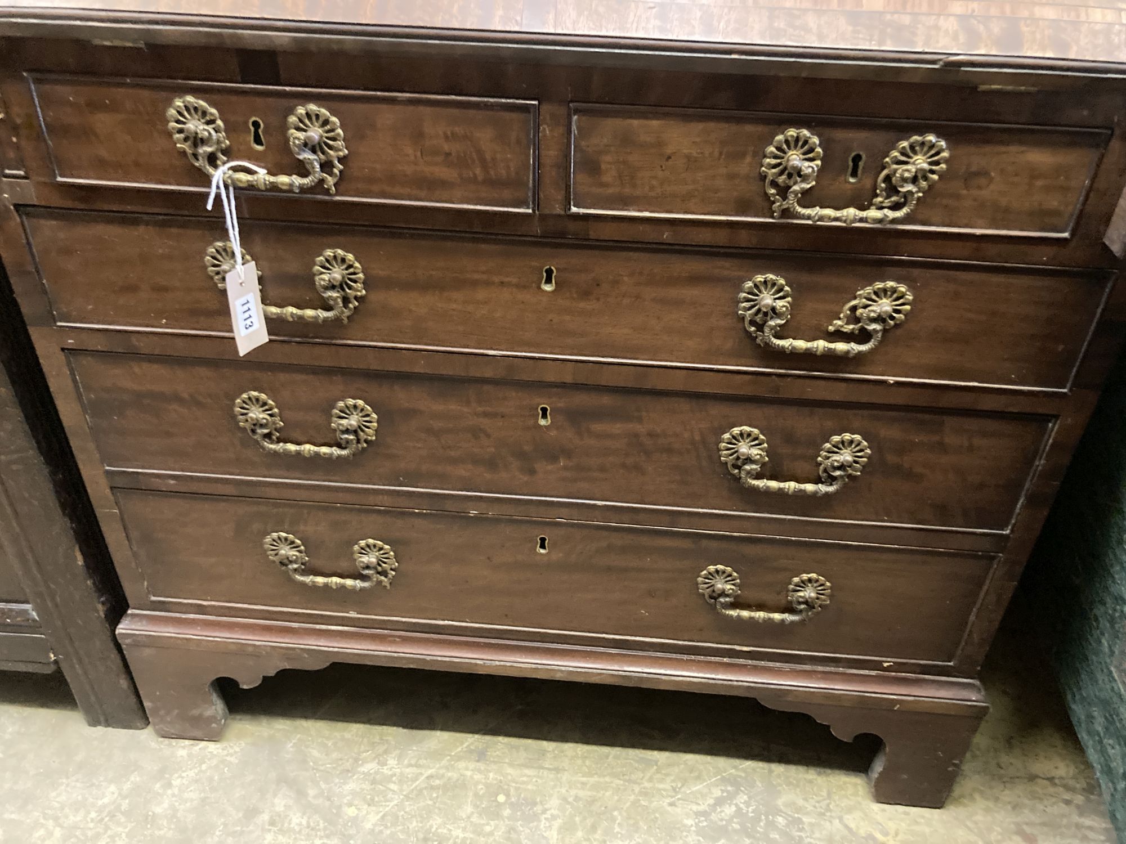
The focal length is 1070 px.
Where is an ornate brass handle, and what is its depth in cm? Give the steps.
Pixel: (889, 184)
Endpoints: (763, 178), (943, 171)
Size in the image = sqrt((943 - 763)^2 + (178 - 171)^2) = 180 px
Actual size: about 13.3 cm
Depth = focal length * actual size / size in the image = 1070 * 13.3 / 180 = 79.1 cm
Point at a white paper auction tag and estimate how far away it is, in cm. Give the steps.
Pixel: (245, 307)
Endpoints: (242, 264), (250, 349)
Size in the image = sqrt((250 - 242)^2 + (349 - 264)^2) = 85 px
Actual size: about 6.8 cm
Depth = focal length * actual size / size in the image = 1070 * 6.8 / 85 = 85.6 cm
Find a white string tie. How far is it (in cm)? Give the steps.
Pixel: (229, 206)
Endpoints: (227, 162), (240, 278)
Size in the image = sqrt((240 - 227)^2 + (278 - 162)^2) = 117 px
Actual size: about 9.1 cm
Depth = focal length * actual size / size in the image = 1070 * 9.1 / 117 = 83.2 cm
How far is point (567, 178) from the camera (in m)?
0.817
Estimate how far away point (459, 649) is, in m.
1.071
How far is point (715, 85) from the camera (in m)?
0.774
